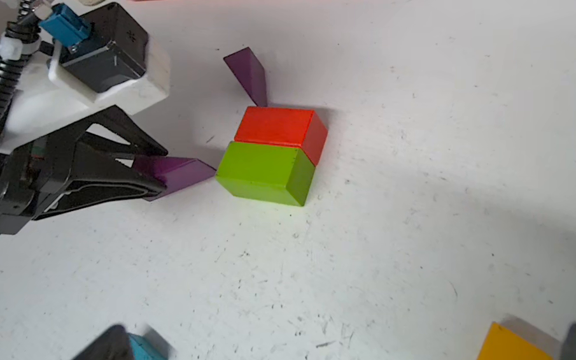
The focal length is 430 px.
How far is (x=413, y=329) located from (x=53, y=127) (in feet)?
0.725

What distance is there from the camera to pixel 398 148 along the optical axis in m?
0.297

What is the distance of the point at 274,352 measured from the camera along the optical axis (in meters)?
0.278

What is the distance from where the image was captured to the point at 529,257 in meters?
0.232

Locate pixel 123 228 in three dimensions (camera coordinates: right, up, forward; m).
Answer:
(-0.129, -0.032, 0.378)

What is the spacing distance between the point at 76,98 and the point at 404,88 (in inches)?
8.46

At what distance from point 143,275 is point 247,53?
179mm

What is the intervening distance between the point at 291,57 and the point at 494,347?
267 mm

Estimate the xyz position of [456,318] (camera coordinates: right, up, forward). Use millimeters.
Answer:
(93, -69, 238)

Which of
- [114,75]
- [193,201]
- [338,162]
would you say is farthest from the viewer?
[193,201]

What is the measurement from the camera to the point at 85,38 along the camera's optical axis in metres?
0.213

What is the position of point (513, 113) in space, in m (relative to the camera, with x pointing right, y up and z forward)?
(0.153, 0.042, 0.268)

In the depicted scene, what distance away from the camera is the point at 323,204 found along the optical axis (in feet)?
0.999

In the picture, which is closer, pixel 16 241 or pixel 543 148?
pixel 543 148

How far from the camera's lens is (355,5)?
0.377 metres

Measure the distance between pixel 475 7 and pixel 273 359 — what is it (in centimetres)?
28.0

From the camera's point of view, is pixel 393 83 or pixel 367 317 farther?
pixel 393 83

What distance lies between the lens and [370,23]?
359mm

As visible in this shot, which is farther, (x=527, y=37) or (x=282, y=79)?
(x=282, y=79)

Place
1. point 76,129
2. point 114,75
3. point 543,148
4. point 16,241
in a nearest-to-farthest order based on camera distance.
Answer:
point 114,75 → point 543,148 → point 76,129 → point 16,241

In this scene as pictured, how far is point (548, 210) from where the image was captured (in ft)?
0.776

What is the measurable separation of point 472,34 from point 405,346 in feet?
0.703

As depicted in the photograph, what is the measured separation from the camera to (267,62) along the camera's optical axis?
1.295 ft
